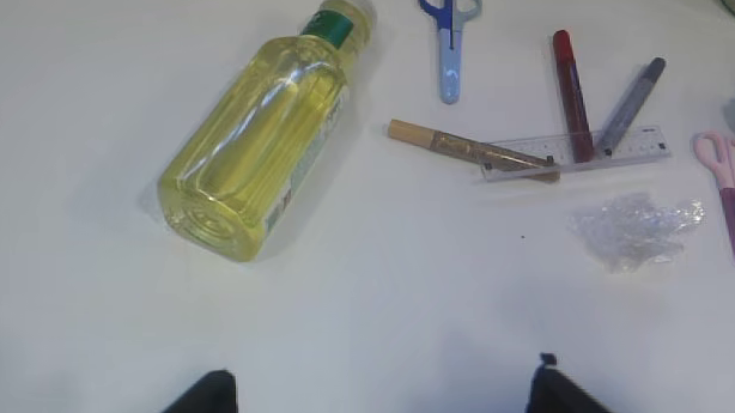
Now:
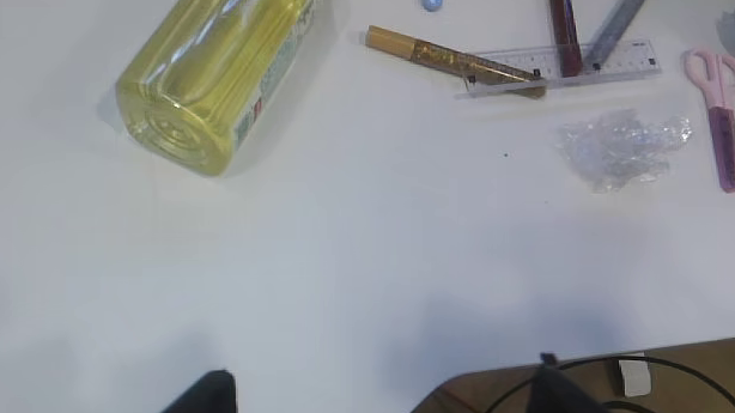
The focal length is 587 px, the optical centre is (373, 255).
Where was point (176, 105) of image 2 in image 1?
[211, 199]
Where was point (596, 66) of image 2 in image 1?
[608, 152]
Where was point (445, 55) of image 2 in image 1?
[463, 145]
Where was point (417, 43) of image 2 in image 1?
[435, 134]
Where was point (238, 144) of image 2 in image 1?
[268, 232]
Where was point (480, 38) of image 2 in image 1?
[495, 128]
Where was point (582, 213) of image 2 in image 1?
[600, 294]
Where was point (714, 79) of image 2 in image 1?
[724, 161]
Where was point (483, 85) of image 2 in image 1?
[499, 172]
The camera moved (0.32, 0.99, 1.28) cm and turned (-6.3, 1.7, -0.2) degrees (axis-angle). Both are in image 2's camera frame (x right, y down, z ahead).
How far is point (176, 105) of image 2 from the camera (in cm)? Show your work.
Match in image 1: (211, 199)
Lens distortion: small
With the camera's turn undone = (211, 199) rotated by (6.3, -1.7, 0.2) degrees = (189, 131)
Shift in y = 131 - 105 = 26 px
Pixels from centre = 131 - 255 = -124 px
Depth = (focal length * move down - pixels from centre * move ahead) / shift = (587 * 0.99 - (-124) * 1.28) / 26 = (581.13 - (-158.72)) / 26 = 739.85 / 26 = 28.5 cm
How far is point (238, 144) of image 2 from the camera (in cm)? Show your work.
Match in image 1: (268, 232)
Lens distortion: small
With the camera's turn undone = (268, 232) rotated by (6.3, -1.7, 0.2) degrees = (249, 166)
Shift in y = 166 - 144 = 22 px
Pixels from centre = 166 - 255 = -89 px
Depth = (focal length * move down - pixels from centre * move ahead) / shift = (587 * 0.99 - (-89) * 1.28) / 22 = (581.13 - (-113.92)) / 22 = 695.05 / 22 = 31.6 cm
